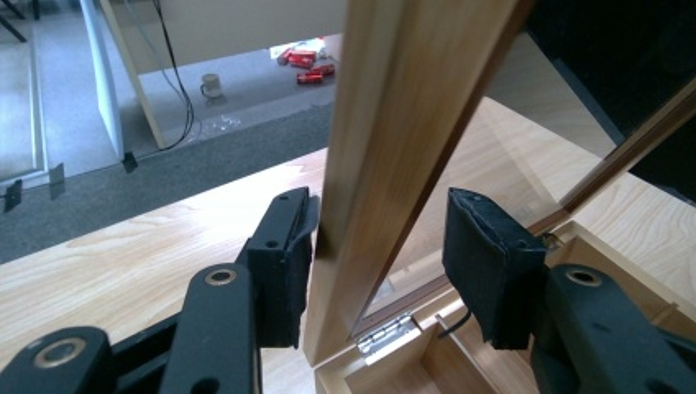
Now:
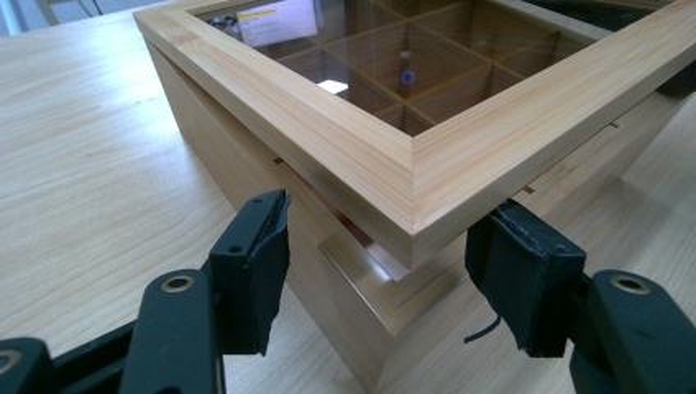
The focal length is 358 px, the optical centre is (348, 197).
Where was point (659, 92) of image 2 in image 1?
out of view
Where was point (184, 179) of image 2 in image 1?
out of view
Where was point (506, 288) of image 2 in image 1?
on the gripper
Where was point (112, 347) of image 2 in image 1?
on the gripper
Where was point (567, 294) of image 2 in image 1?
on the gripper
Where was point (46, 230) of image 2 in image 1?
out of view
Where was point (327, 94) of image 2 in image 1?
out of view
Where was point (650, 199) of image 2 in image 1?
out of view
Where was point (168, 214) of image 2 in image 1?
out of view
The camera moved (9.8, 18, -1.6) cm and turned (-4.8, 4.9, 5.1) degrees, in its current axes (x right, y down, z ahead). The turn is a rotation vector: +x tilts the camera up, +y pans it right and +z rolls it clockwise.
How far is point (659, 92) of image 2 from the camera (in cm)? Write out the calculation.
Same point in image 1: out of view, so can't triangulate
Depth ≈ 18.6 cm
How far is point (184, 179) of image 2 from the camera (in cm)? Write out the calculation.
Same point in image 1: out of view, so can't triangulate
Depth ≈ 23.6 cm
